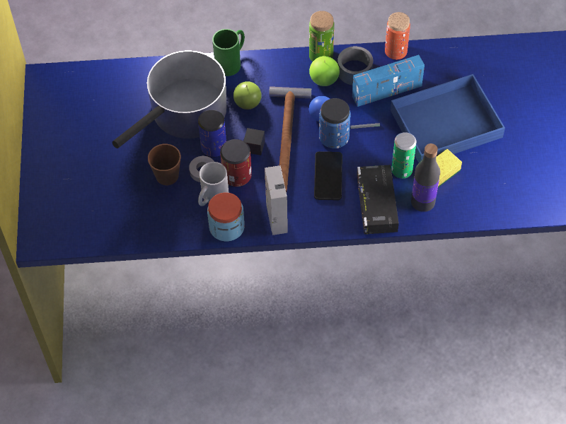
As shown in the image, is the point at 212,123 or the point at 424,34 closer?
the point at 212,123

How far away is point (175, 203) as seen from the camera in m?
3.148

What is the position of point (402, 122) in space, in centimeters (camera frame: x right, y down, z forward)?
(30.5, -22.9, 322.6)

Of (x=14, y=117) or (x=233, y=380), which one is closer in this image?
(x=14, y=117)

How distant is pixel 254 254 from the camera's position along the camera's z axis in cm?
386.1

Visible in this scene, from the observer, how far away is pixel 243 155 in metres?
3.088

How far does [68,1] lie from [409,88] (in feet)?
5.227

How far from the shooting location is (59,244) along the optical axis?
3089 mm

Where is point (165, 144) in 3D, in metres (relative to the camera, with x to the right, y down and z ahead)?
(-0.292, -0.168, 3.141)

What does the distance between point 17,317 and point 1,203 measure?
0.903m

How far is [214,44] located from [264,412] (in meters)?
1.060

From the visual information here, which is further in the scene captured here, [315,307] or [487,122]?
[315,307]

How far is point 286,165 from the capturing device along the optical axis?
3177 mm

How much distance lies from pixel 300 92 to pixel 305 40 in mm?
1045

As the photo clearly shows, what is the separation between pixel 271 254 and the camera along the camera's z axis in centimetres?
386.0

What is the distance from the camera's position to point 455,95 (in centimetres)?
331.1

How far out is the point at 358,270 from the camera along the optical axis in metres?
3.828
